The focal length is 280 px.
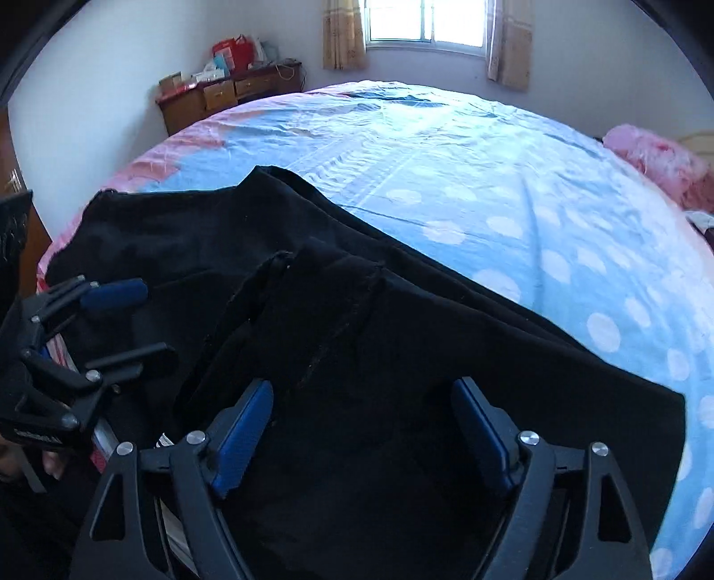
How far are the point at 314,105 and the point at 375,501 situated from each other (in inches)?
27.96

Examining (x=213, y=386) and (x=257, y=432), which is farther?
(x=213, y=386)

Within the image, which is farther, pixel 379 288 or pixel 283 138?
pixel 283 138

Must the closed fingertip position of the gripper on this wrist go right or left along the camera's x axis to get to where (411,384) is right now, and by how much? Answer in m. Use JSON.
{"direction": "right", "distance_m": 0.021}

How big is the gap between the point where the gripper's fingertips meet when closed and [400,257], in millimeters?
72

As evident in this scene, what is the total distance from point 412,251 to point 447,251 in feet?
0.09

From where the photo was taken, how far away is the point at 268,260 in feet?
0.43

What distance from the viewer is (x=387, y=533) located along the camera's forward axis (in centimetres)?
7.7

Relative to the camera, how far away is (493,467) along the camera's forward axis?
6.5 cm

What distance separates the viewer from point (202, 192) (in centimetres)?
22.1

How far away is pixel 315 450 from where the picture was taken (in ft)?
0.32

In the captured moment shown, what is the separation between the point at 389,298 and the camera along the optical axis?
0.12m

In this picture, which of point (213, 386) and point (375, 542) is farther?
point (213, 386)

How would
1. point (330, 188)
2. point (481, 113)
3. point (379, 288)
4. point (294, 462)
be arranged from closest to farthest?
point (294, 462) < point (379, 288) < point (330, 188) < point (481, 113)

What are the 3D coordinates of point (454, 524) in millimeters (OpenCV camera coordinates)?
(37, 85, 77)

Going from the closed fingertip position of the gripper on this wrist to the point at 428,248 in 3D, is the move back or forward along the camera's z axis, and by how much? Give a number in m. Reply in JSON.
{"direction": "forward", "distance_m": 0.045}

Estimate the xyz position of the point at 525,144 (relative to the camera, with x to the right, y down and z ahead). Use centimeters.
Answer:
(29.6, -28.9, 35.9)

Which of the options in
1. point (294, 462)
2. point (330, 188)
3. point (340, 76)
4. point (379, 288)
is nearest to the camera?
point (294, 462)

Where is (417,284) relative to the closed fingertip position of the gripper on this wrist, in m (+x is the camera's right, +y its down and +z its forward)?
(0.029, -0.048, 0.011)

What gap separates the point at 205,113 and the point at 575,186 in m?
1.97

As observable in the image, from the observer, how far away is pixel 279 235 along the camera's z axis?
16.5 cm

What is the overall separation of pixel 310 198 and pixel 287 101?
22.86 inches

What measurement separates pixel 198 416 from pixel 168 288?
0.303ft

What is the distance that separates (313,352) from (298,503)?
0.07 m

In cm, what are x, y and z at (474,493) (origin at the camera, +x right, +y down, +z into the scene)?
(4.6, 7.5, 8.4)

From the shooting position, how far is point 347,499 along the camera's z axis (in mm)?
86

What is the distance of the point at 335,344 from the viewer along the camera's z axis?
117 mm
